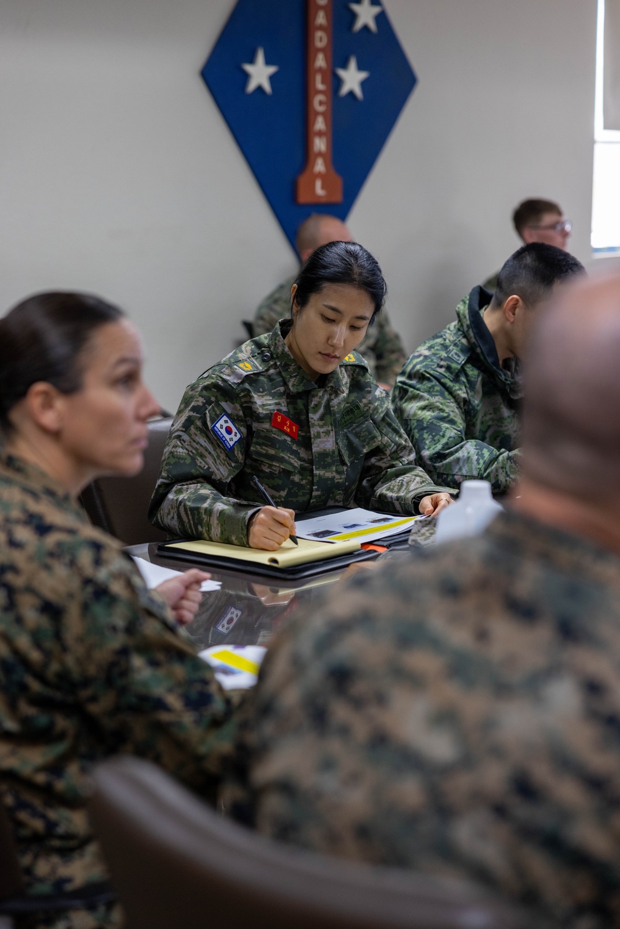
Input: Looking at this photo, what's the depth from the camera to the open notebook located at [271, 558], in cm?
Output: The open notebook located at [271, 558] sits about 218.0 centimetres away.
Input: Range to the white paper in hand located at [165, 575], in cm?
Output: It's 213.0 centimetres away.
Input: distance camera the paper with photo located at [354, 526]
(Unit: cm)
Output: 240.7 centimetres.
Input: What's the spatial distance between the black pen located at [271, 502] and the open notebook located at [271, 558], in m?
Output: It's about 0.224 metres.
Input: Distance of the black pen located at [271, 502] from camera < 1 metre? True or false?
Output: false
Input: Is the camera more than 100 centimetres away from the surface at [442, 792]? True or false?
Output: true
